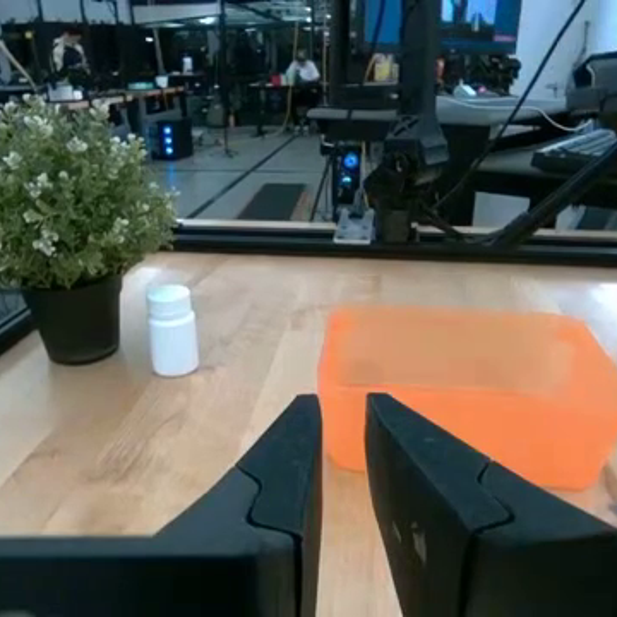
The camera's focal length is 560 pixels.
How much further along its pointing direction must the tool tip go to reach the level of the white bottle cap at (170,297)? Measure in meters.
0.32 m
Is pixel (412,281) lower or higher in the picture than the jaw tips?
higher
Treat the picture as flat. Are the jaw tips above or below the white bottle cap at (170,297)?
below
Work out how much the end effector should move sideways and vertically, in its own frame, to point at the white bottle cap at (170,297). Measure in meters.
0.10 m to the left, 0.08 m down
